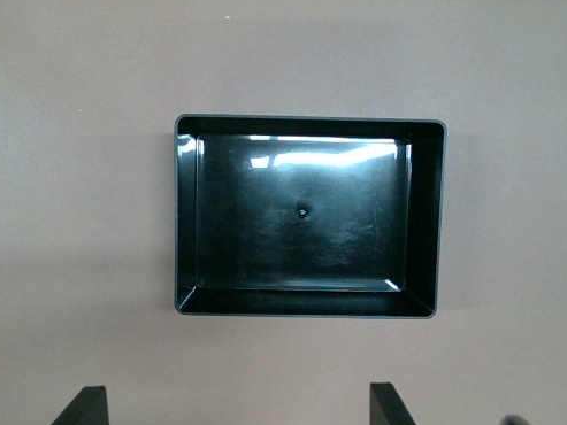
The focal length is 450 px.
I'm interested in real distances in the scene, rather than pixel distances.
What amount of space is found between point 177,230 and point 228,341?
0.192 meters

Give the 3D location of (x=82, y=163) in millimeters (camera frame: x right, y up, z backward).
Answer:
(-284, 69, -619)

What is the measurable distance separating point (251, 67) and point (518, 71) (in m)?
0.370

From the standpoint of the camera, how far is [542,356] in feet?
2.151

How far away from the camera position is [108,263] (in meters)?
0.628

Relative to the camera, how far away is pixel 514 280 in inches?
25.53

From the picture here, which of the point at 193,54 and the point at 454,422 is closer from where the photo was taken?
the point at 193,54

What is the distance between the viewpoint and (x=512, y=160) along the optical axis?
0.638m

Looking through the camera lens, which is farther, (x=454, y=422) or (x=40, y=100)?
(x=454, y=422)

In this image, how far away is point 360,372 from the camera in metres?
0.649

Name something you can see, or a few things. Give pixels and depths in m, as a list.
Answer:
- tray (421, 218): 0.601 m

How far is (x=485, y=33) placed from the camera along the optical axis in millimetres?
626

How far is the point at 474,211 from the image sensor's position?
2.107ft

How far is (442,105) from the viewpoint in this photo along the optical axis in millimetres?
631

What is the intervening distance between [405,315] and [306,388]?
19.6 centimetres

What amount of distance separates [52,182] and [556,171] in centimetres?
71.3

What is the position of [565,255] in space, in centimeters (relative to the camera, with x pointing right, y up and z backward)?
(40.6, -6.3, -64.8)
